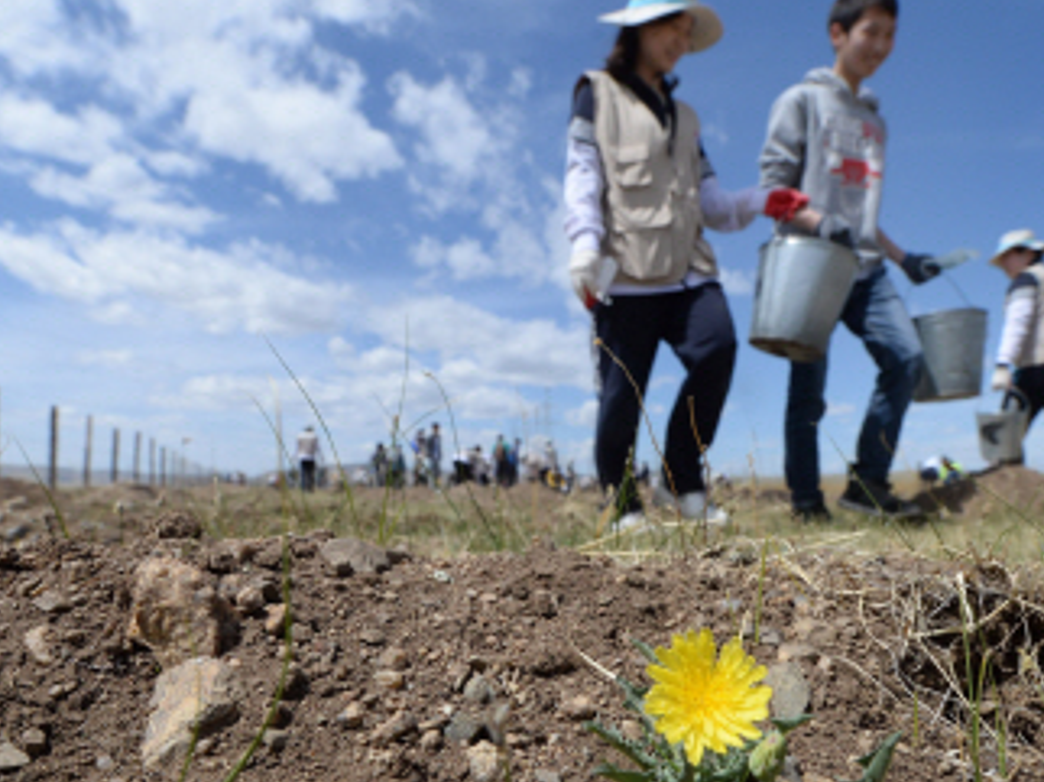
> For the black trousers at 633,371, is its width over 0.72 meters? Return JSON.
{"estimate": false}
